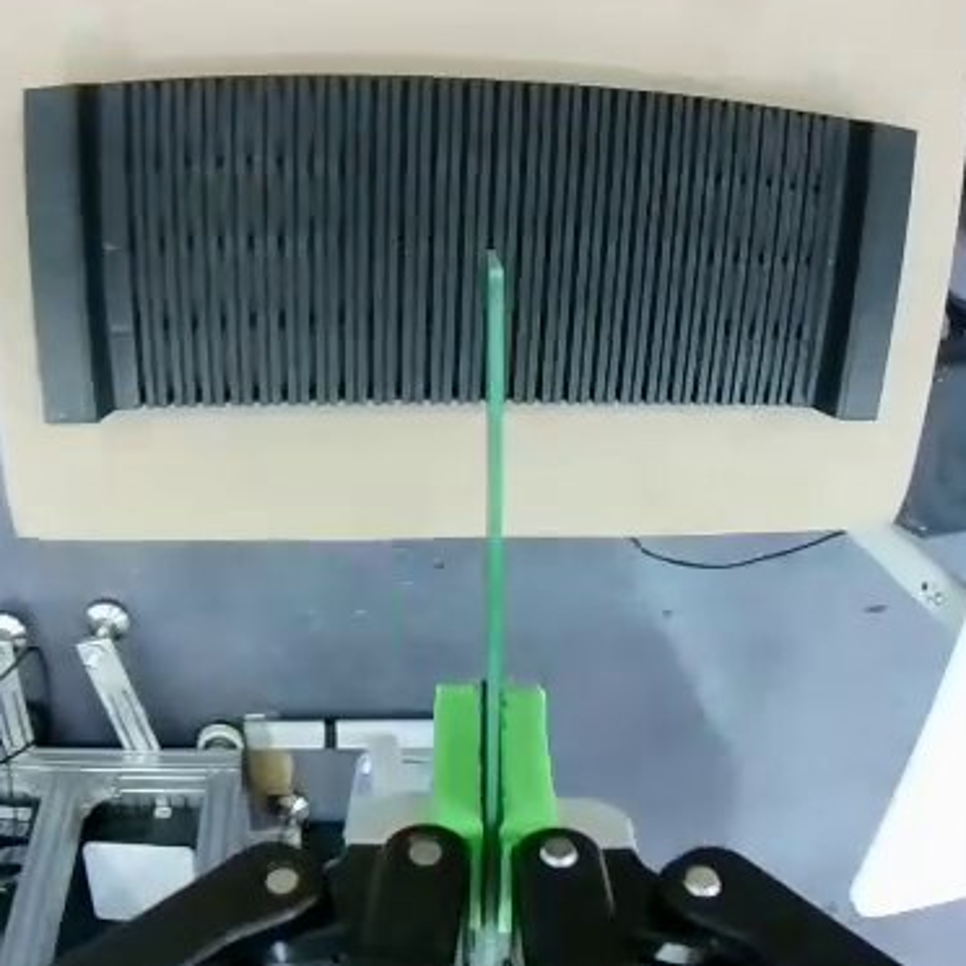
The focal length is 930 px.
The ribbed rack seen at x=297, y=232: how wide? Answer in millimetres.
178 mm
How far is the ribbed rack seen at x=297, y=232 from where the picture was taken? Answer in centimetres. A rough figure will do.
47 cm
